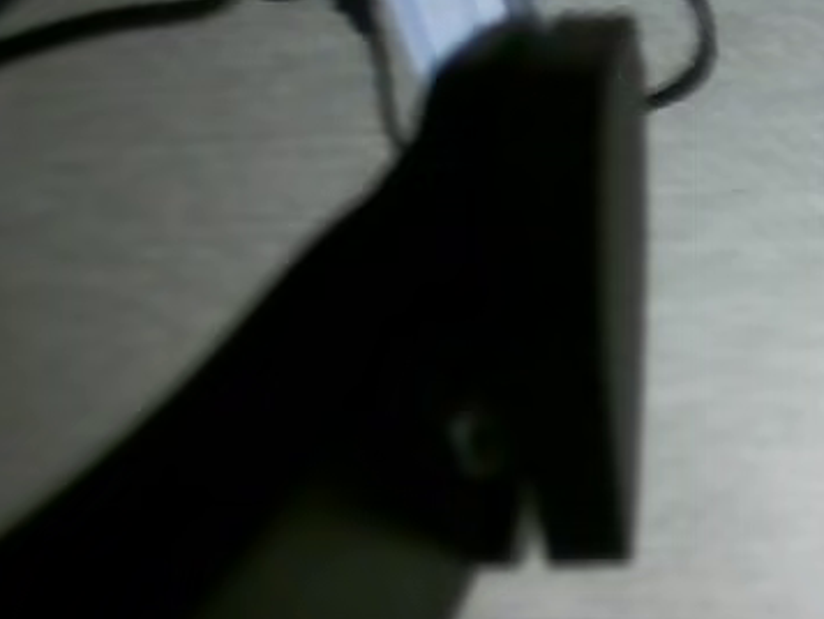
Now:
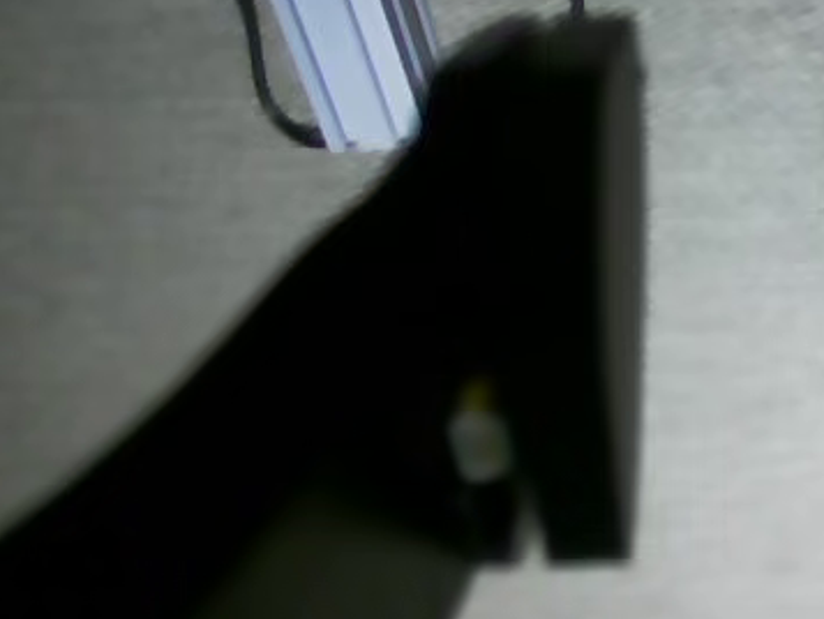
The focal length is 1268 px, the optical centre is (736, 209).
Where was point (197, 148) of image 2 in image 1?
[327, 185]
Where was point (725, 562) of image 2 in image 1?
out of view
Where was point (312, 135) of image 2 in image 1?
hidden
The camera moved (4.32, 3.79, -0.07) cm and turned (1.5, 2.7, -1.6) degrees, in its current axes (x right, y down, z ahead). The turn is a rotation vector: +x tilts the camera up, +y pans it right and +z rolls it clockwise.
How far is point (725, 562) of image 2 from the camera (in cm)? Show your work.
In image 1: out of view, so can't triangulate
Estimated depth ≈ 110.7 cm
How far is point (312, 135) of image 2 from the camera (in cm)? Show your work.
In image 1: hidden, so can't triangulate
Estimated depth ≈ 83.3 cm
